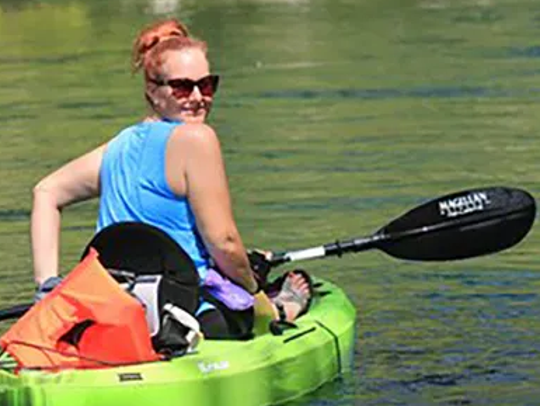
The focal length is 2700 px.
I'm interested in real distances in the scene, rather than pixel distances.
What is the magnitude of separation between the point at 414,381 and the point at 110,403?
162 cm

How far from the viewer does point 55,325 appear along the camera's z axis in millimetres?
9292

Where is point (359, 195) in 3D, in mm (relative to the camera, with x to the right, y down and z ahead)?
(511, -40, 15412)

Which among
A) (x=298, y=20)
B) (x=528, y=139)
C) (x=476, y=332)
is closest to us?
(x=476, y=332)

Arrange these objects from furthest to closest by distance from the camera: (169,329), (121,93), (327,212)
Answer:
1. (121,93)
2. (327,212)
3. (169,329)

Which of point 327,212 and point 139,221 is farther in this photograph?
point 327,212

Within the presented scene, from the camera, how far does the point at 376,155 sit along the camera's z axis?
17.1 metres

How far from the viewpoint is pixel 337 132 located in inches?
725

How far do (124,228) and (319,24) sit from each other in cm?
1785

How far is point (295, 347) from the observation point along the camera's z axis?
395 inches

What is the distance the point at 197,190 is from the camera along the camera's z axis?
9.61 meters

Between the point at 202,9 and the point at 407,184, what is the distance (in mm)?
14039

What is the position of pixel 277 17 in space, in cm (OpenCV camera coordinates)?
(7, -194, 2832)

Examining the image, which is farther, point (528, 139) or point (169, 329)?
point (528, 139)

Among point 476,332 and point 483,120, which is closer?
point 476,332

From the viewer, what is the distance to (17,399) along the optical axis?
30.5 ft

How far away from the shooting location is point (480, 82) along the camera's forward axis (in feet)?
70.0

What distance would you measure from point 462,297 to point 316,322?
2025mm

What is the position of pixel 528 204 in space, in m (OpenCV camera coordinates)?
(1.08, 0.01, 11.38)

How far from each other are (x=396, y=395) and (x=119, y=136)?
1446mm

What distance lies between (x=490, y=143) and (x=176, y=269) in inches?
315

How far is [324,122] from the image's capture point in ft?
62.3

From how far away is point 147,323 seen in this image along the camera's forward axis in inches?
372
